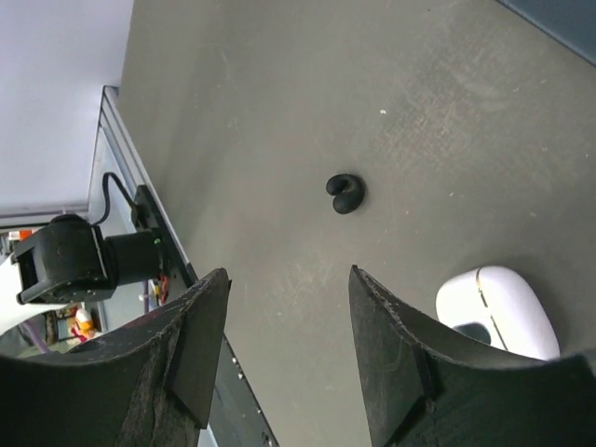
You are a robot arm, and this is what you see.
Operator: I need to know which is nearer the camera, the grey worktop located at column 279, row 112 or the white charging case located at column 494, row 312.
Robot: The white charging case.
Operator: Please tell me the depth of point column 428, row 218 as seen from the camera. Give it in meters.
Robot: Roughly 0.200 m.
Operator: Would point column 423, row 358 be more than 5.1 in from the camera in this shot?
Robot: No.
